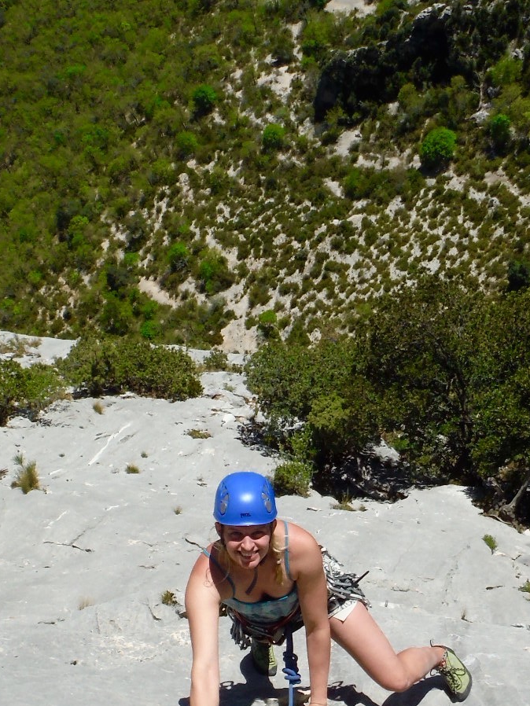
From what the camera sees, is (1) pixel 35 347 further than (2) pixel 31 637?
Yes

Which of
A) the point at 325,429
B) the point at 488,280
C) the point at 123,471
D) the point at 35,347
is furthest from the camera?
the point at 488,280

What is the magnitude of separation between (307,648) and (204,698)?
0.77 metres

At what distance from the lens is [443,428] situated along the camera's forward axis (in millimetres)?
16026

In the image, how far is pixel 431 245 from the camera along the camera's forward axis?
38796 millimetres

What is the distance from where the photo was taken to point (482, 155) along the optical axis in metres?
41.2

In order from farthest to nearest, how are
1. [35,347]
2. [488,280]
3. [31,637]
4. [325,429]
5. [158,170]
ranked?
[158,170], [488,280], [35,347], [325,429], [31,637]

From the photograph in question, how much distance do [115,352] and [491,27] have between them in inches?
1324

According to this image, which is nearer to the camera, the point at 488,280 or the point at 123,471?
the point at 123,471

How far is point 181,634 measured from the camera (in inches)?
235

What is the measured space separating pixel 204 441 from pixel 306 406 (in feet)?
8.67

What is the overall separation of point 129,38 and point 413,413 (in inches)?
2027

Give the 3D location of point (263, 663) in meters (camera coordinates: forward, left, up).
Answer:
(5.09, 0.01, -2.11)

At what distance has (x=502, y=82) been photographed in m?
42.5

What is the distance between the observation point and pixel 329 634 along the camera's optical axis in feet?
14.5

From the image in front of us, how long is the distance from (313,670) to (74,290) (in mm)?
44389

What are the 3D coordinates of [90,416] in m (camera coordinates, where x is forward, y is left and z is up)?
(16.83, 3.56, -1.42)

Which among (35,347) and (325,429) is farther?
(35,347)

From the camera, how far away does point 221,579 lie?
4.42 metres

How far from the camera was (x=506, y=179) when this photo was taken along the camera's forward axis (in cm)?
3953

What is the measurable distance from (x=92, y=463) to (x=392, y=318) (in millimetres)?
7301

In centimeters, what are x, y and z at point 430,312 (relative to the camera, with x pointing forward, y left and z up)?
(1713, -362, 80)

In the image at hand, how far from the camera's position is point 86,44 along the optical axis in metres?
61.9
